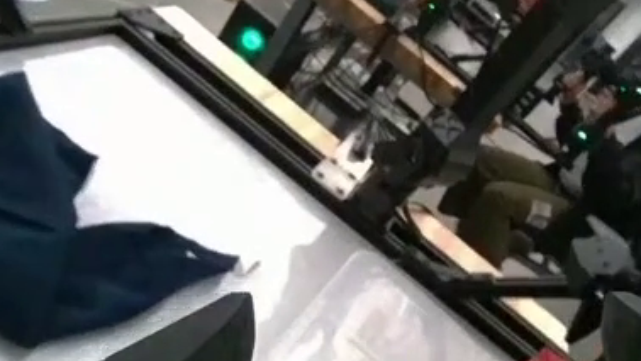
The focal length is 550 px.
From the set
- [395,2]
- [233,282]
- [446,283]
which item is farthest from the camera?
[395,2]

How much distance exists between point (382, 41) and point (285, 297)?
4.121 ft

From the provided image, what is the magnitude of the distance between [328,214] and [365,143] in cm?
18.0

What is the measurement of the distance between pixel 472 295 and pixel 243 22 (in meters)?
1.875

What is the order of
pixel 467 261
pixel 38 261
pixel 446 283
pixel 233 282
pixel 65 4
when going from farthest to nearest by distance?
1. pixel 65 4
2. pixel 467 261
3. pixel 446 283
4. pixel 233 282
5. pixel 38 261

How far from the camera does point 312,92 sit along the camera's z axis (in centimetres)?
266.7

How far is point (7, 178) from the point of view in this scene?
384 mm

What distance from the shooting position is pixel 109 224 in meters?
0.435

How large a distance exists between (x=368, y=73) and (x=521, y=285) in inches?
94.46

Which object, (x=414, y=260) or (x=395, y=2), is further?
(x=395, y=2)

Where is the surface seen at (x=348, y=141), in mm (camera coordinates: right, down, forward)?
(42, -54, 790)

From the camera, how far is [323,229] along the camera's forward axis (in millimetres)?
625

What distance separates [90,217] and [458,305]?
0.421 metres

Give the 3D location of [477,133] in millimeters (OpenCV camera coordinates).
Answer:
(172, -52, 592)

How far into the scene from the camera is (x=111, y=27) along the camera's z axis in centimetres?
67.8

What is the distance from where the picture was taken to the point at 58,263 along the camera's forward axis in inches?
14.21

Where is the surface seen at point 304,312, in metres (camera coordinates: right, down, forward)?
(-0.014, 0.122, 0.504)

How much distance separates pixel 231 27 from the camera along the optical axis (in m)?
2.312

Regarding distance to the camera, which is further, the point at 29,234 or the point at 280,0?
the point at 280,0

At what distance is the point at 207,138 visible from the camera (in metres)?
0.634

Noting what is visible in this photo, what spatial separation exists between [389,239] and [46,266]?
1.302 feet

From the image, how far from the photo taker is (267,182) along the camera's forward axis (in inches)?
24.89

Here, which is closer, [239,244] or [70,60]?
[239,244]
